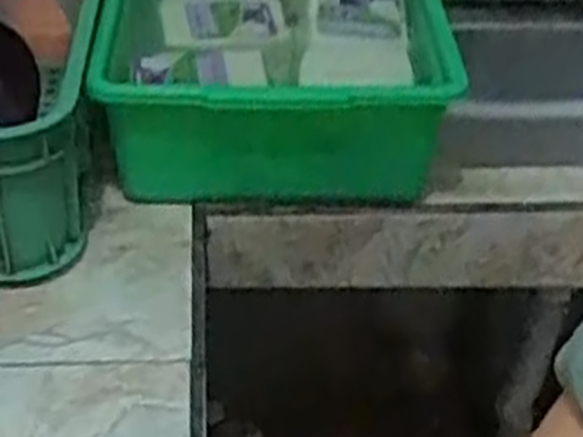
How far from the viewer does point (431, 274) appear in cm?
94.5

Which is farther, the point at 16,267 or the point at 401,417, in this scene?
the point at 401,417

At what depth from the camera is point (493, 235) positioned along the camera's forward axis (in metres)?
0.942

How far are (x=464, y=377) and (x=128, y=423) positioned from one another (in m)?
1.307

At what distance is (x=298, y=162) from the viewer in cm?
88.8

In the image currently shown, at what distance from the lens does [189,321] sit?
77.9 centimetres

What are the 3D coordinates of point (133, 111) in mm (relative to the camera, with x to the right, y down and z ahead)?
(-127, -87, 844)

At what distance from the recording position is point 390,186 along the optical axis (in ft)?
2.992

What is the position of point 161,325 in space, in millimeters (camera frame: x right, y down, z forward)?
(-97, 80, 774)

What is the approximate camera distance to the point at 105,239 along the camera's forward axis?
34.16 inches

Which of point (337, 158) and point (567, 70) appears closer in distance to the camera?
point (337, 158)

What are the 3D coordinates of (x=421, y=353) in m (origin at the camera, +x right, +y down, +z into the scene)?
(0.230, 0.238, 1.844)

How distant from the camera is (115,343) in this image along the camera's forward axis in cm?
75.4

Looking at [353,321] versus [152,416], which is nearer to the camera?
[152,416]

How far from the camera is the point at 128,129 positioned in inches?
33.50

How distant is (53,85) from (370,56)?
1.155 feet

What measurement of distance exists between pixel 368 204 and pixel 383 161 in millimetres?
45

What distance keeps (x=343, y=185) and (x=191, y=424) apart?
0.920 feet

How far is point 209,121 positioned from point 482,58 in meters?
0.506

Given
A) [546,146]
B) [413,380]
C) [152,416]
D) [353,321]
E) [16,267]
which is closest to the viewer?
[152,416]

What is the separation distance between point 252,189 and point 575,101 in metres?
0.580

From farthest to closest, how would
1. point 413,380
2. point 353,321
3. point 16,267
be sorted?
point 413,380 → point 353,321 → point 16,267

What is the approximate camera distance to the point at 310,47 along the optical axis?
0.960m
